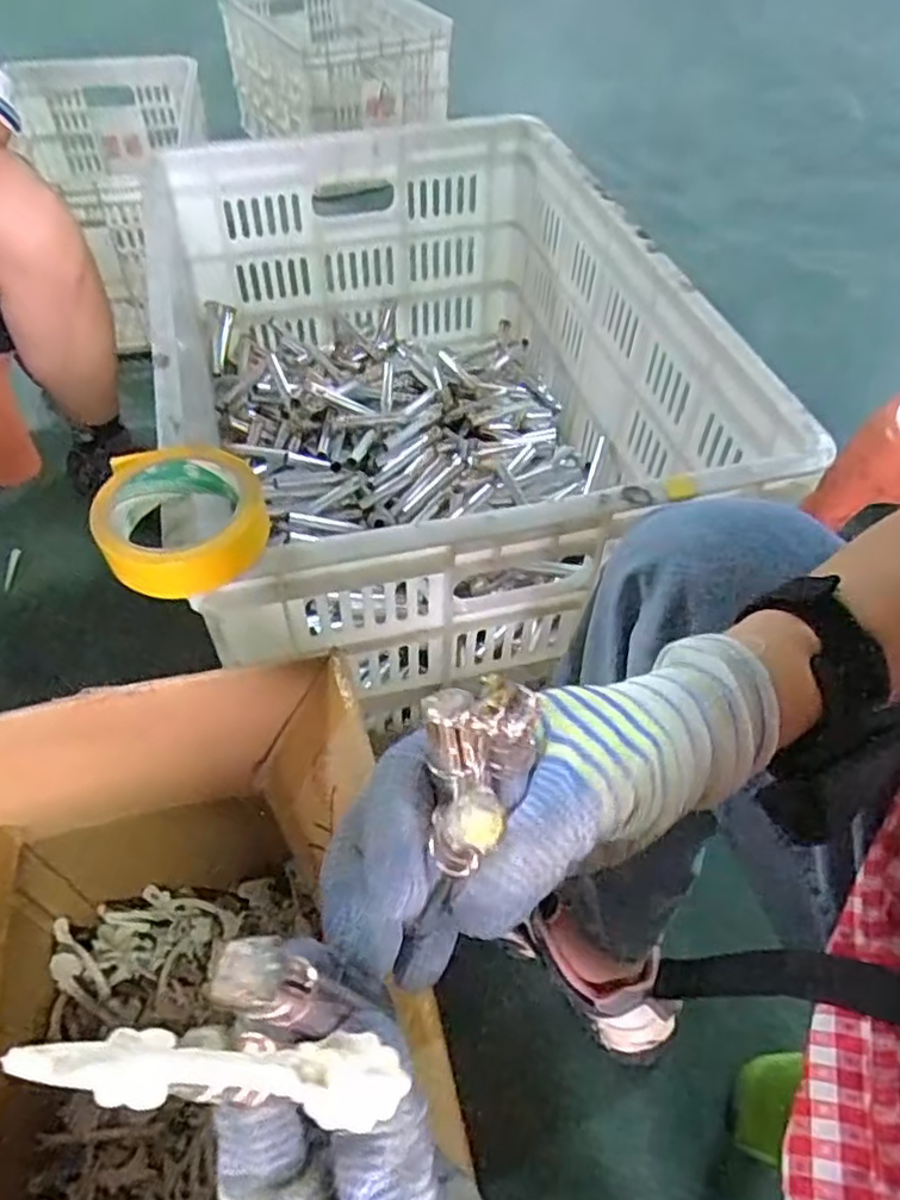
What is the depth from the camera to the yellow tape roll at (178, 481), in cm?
47.3
